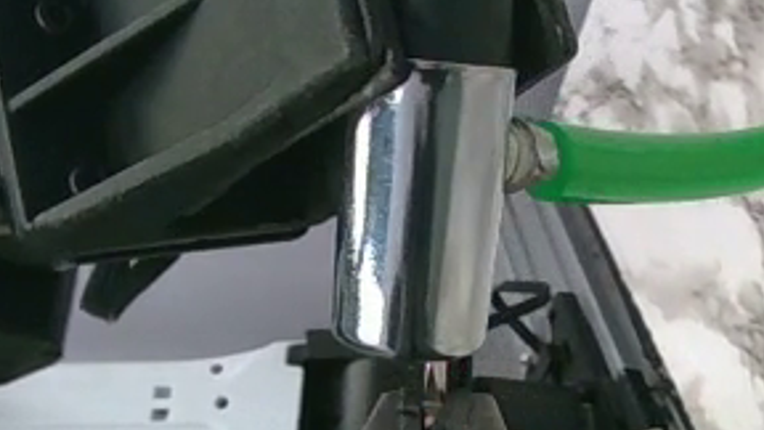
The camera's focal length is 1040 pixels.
From the image, estimate how long the silver cylinder really is. I need it in centimetres. Answer: 3.8 centimetres
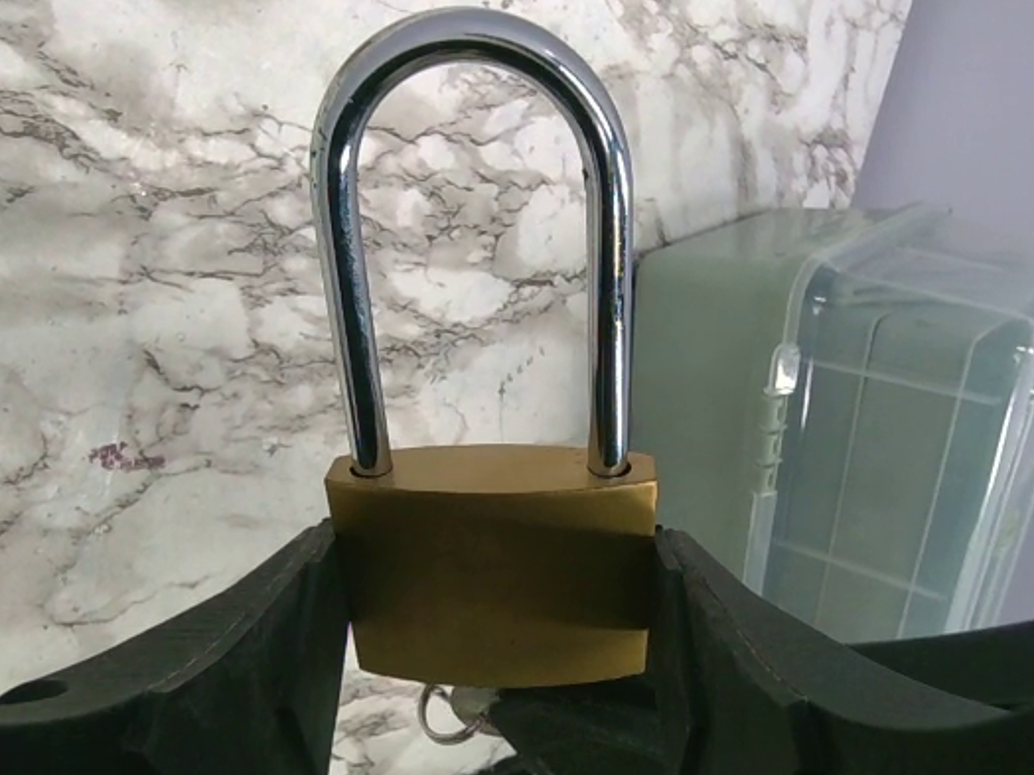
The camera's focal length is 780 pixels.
From the image, estimate how long the brass padlock really is. I need it in centimetres. Answer: 11.2 centimetres
